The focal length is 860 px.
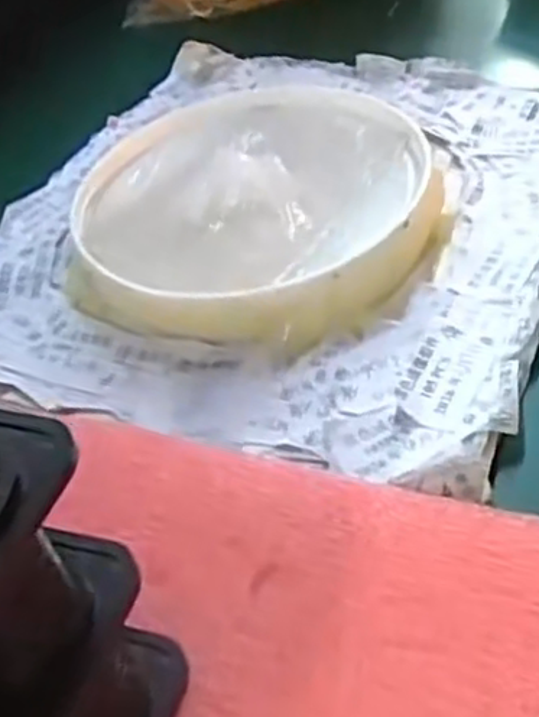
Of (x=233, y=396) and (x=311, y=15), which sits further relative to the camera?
(x=311, y=15)

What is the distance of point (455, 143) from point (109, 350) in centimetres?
14.4

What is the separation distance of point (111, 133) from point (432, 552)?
23.5 centimetres

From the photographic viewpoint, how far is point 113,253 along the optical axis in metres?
0.28

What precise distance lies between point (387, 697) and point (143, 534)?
0.07 meters

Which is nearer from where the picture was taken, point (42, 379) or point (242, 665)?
point (242, 665)

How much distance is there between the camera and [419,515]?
0.652 feet

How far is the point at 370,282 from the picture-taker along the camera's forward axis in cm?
25.4

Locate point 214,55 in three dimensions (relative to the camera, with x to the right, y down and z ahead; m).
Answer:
(-0.026, -0.135, 0.378)

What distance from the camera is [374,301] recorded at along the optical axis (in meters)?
0.26

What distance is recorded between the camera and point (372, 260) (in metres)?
0.25

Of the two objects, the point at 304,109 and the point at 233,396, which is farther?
the point at 304,109

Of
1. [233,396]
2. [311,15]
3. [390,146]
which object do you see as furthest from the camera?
[311,15]

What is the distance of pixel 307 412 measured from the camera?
236 mm

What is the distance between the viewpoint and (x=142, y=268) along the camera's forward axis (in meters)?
0.27

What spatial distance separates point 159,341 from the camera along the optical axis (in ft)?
0.87

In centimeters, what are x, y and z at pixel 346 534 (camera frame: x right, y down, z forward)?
(1.8, 3.9, 20.2)

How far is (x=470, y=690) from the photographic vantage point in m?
0.17

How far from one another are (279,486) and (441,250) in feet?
0.34

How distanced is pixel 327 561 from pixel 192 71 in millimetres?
250

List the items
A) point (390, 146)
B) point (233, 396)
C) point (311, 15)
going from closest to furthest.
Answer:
point (233, 396) → point (390, 146) → point (311, 15)

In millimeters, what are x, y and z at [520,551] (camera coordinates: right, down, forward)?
(54, 41, 188)

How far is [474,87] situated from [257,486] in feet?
0.65
